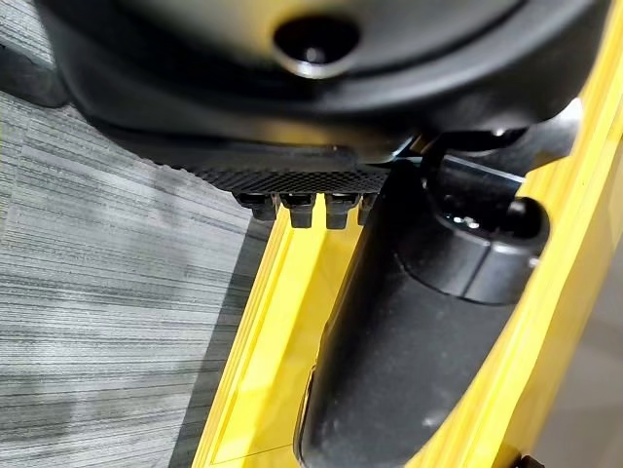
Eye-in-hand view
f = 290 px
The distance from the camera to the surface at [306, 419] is 10.2 cm.
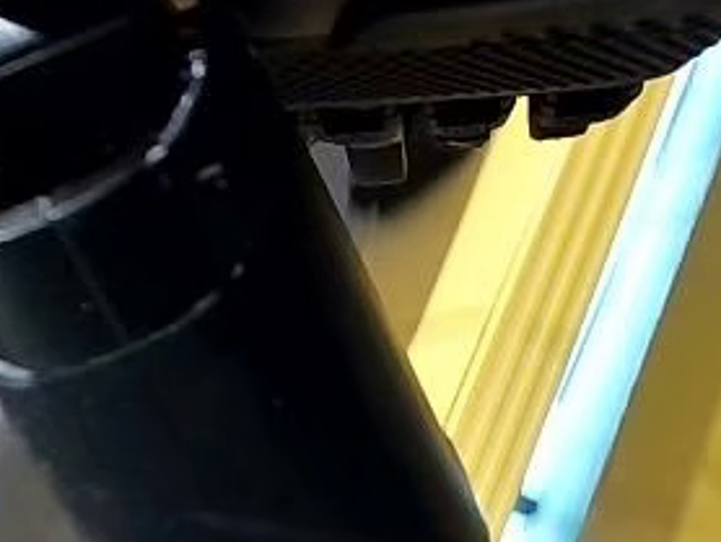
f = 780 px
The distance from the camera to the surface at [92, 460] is 6.4 cm.
